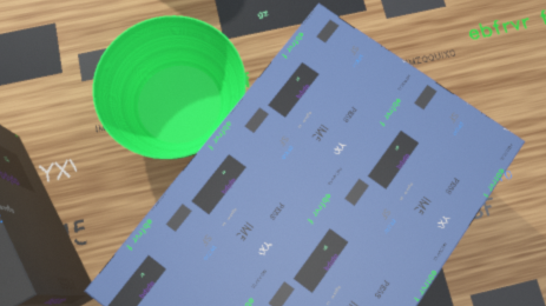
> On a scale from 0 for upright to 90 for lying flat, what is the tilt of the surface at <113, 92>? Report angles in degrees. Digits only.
29
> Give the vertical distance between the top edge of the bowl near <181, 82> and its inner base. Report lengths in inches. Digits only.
1.6
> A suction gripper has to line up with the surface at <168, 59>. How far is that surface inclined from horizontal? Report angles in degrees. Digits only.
52
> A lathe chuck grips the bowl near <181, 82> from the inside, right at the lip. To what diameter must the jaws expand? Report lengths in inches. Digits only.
4.2
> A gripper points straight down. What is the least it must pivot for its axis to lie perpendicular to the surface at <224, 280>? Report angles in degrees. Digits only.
0
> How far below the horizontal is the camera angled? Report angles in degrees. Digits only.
76
